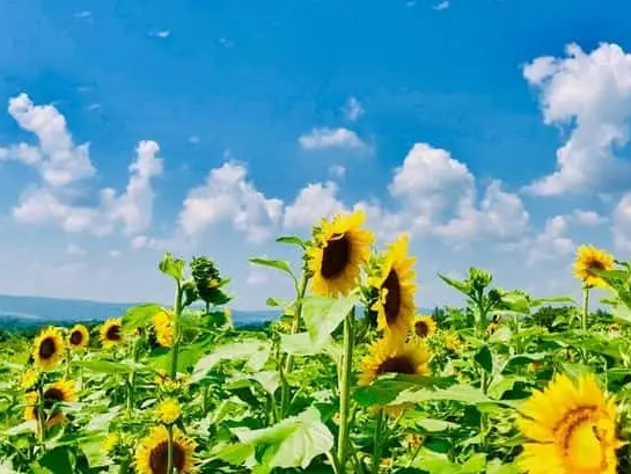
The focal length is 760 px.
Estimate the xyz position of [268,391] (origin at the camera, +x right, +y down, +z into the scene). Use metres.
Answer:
(-0.17, 0.54, 2.64)

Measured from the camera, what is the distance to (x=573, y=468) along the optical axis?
1.64 m

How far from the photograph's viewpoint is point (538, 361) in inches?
150

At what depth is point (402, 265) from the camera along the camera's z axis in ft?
7.95

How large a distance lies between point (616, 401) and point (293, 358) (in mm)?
1788

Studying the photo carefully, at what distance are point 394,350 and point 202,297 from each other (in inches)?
42.3

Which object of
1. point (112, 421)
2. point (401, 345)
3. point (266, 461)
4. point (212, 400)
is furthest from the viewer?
point (212, 400)

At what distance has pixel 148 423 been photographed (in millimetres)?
2659

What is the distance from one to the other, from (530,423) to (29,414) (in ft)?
9.52

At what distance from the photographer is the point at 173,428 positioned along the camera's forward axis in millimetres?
2450

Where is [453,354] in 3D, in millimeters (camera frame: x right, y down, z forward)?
(1272, 1081, 7010)

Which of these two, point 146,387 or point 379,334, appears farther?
point 146,387

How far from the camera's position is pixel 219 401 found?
13.3ft

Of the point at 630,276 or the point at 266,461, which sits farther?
the point at 630,276

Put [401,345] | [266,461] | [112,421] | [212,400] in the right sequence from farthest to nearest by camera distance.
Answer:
[212,400], [112,421], [401,345], [266,461]

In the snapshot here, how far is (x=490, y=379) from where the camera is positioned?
3.40 meters

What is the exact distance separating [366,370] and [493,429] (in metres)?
0.62

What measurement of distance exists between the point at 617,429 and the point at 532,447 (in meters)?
0.22

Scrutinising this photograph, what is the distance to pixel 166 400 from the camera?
2.42 metres

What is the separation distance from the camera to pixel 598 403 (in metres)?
1.64

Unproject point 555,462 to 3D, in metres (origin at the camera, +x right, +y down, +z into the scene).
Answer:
(0.53, 0.50, 1.68)

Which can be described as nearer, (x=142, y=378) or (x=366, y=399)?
(x=366, y=399)

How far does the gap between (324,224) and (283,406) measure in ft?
2.17
